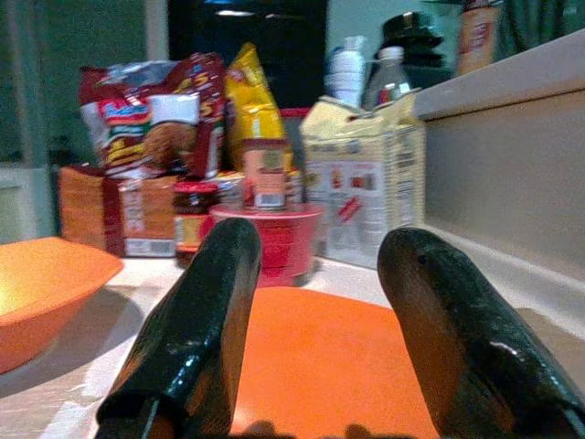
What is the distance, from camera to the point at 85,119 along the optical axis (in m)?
0.50

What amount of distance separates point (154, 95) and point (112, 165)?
10.8cm

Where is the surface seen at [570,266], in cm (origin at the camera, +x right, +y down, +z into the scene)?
(24.7, 4.7, 32.9)

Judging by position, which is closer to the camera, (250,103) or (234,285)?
(234,285)

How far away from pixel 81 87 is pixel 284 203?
327 mm

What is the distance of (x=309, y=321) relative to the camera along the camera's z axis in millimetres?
295

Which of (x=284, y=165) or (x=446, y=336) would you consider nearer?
(x=446, y=336)

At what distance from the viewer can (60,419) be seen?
20.2cm

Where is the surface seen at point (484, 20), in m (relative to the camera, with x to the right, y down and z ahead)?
(0.271, -0.272, 0.523)

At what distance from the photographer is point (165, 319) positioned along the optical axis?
0.06 metres

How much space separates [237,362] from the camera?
0.07 m

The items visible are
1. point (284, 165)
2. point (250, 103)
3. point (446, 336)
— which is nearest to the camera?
point (446, 336)

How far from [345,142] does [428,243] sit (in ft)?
1.26

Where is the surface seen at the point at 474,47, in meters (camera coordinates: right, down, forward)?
(0.260, -0.238, 0.531)

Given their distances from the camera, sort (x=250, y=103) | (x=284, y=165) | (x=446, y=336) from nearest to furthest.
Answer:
(x=446, y=336) → (x=284, y=165) → (x=250, y=103)

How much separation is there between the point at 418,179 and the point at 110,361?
0.38 meters

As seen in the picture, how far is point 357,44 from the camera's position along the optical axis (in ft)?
2.30

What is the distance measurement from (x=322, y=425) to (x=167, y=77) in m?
0.48

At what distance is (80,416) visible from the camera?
204 millimetres

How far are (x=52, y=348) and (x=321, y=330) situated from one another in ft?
0.65

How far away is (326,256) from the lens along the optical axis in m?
0.52

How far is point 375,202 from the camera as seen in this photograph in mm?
444

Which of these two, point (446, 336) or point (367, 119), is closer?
point (446, 336)
